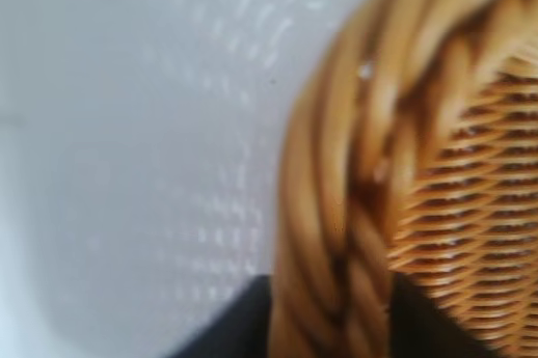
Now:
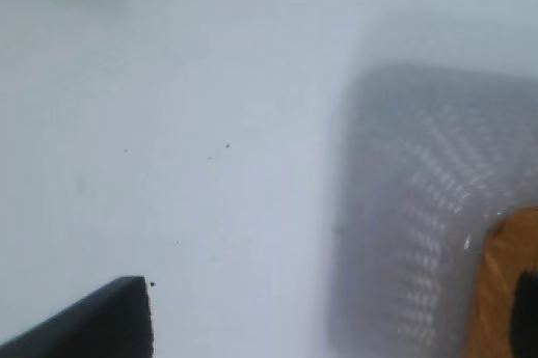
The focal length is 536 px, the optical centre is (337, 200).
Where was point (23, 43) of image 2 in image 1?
out of view
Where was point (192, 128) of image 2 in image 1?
out of view
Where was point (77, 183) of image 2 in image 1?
out of view
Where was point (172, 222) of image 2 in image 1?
out of view
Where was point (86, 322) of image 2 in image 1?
on the gripper
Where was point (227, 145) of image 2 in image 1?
out of view
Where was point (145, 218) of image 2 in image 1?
out of view
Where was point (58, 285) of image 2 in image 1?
out of view
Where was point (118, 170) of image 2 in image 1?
out of view
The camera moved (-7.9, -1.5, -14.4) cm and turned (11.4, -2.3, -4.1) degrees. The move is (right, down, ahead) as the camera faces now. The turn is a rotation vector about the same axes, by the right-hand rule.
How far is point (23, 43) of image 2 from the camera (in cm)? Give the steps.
Match in image 1: out of view, so can't triangulate
Depth by eye: about 22.6 cm
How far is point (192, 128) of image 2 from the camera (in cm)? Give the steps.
Match in image 1: out of view, so can't triangulate
Depth by eye: about 25.0 cm
